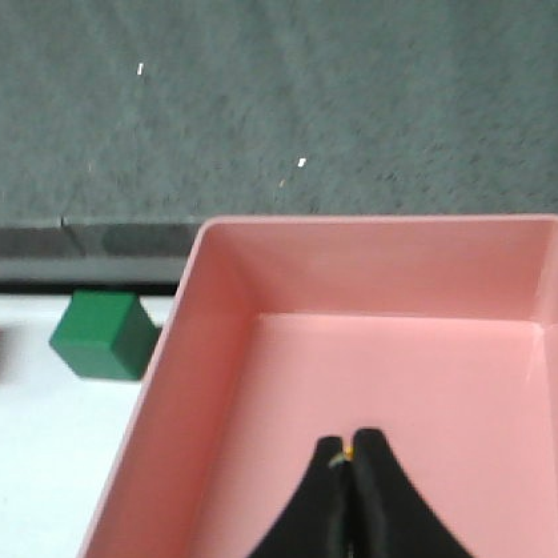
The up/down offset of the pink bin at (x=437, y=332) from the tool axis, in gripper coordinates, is 109 millimeters down.
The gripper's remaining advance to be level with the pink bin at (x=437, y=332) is 327 millimeters.
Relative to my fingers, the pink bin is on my right.
